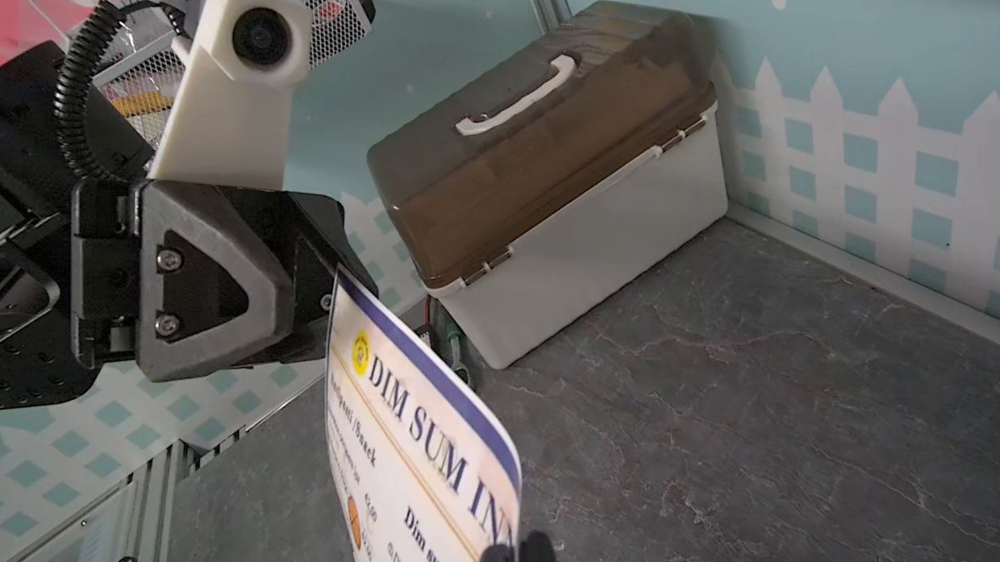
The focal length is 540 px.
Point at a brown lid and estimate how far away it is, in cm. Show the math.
Position in the image: (555, 161)
Edge pixels: (397, 227), (694, 35)
Apparent size = sqrt((694 - 397)^2 + (227 - 35)^2) = 354 px
Physical size: about 31.0 cm
Distance = focal length * physical size / apparent size = 540 * 31.0 / 354 = 47.3 cm
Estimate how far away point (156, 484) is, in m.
0.695
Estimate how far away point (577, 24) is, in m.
0.567
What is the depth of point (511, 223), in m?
0.499
